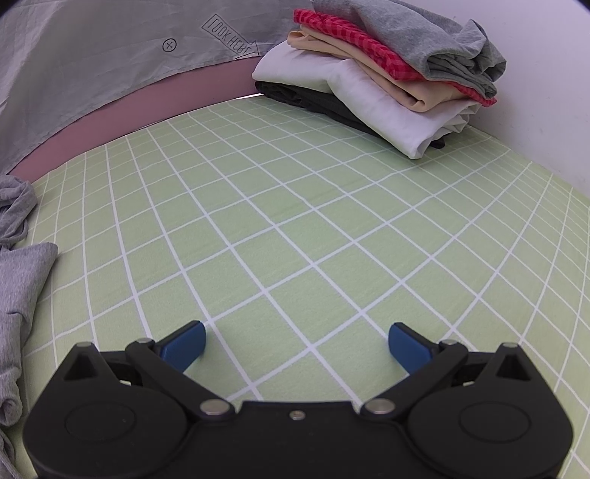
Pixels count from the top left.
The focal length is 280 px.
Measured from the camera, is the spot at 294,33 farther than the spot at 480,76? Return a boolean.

true

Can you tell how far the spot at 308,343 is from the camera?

roughly 14.7 cm

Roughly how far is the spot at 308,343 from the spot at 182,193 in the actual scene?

roughly 18.8 cm

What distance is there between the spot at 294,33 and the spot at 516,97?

roughly 40.4 cm

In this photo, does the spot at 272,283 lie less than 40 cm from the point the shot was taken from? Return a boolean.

true

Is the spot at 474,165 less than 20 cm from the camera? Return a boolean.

false

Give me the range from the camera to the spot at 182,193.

roughly 25.5 cm

